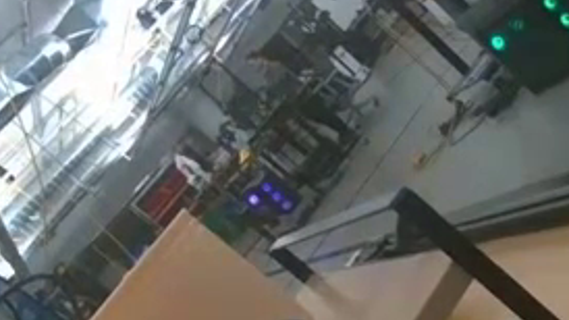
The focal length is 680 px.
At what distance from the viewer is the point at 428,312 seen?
0.25 m

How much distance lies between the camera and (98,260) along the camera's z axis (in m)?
4.52

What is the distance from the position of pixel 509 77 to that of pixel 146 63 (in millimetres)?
2318

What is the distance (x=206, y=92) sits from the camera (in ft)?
15.27

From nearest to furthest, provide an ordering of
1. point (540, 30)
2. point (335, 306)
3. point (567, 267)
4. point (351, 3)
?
point (335, 306), point (567, 267), point (540, 30), point (351, 3)

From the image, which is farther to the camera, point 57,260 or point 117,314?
point 57,260

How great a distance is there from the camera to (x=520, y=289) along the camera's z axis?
265 mm

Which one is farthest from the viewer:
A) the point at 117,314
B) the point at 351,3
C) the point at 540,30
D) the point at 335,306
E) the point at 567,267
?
the point at 351,3

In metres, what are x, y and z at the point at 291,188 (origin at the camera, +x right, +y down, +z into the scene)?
(0.061, 0.199, 4.642)

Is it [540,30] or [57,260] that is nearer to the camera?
[540,30]

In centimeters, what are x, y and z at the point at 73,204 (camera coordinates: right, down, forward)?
(-134.8, 30.1, 451.1)

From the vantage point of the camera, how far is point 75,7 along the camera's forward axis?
453.2cm

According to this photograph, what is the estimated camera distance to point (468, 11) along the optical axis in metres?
3.95

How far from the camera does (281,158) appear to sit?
4.66 meters

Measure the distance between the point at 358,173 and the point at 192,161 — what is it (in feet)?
3.67

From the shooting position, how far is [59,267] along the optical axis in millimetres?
4463

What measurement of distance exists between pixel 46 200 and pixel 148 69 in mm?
1068

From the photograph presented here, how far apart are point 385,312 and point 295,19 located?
173.03 inches

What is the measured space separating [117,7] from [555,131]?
282.5 centimetres

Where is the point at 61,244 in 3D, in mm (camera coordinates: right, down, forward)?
(-1428, 554, 4481)

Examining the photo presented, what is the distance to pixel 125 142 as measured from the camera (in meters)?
4.60

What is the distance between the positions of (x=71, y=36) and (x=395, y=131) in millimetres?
2153

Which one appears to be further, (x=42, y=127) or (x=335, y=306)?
(x=42, y=127)
